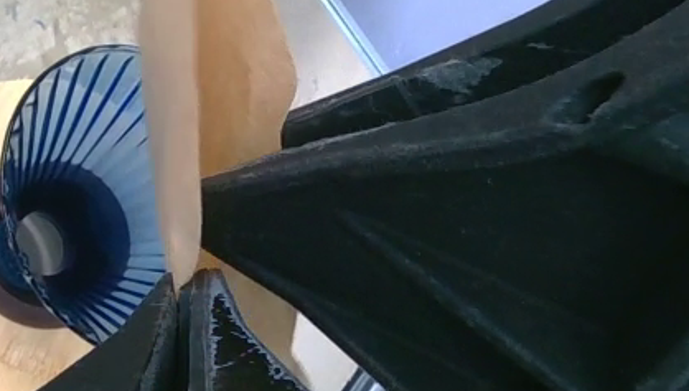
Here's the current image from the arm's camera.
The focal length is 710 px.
Need depth of the spot at (678, 355) from the camera.
1: 6 inches
2: 4 inches
2
Is the spot at (231, 241) more distant from the camera than 7 inches?
1: No
2: Yes
1
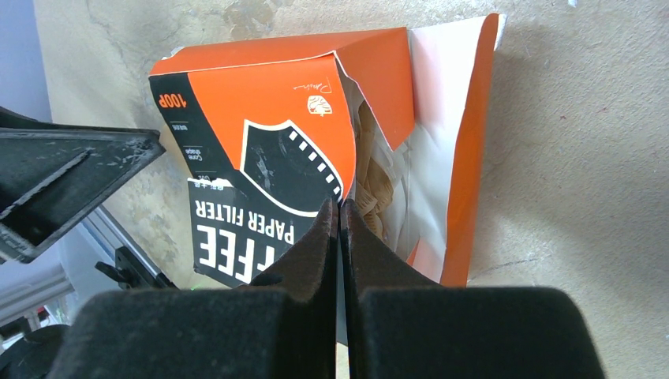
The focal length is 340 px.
Need depth of the spot at (607, 20) from the camera.
1: 5 inches
2: 21 inches
3: 45 inches
4: 10 inches
1
Is the spot at (652, 200) more distant from the camera than 3.2 inches?
1: Yes
2: No
1
